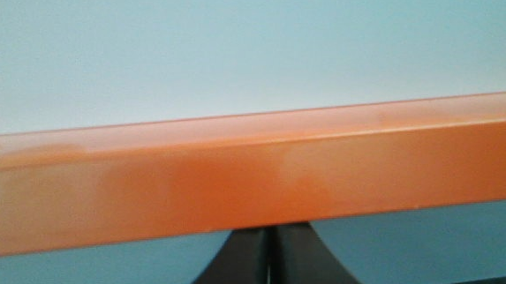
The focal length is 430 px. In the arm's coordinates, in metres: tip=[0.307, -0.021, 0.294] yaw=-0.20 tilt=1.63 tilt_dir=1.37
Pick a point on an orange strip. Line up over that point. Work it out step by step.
Orange strip: pixel (106, 184)
Going straight down, the gripper lands at: (272, 224)
Error right in the image ≈ -0.038 m
Error up in the image ≈ -0.014 m, ignoring height (the point only appears above the landing spot because of the viewpoint)
Image right, in the arm's axes = (cos(yaw), sin(yaw)) = (cos(-0.20), sin(-0.20)) = (0.980, -0.199)
Image up, in the arm's axes = (-sin(yaw), cos(yaw)) = (0.199, 0.980)
Move = error right × image right + error up × image up = -0.038 × (0.980, -0.199) + (-0.014) × (0.199, 0.980) = (-0.040, -0.006) m
Goal = tip + move = (0.307, -0.021) + (-0.040, -0.006) = (0.267, -0.027) m
Distance to move = √((-0.040)² + (-0.006)²) = 0.040 m
Lined up to begin with (within 0.02 m)? 0.040 ≥ 0.02, so no
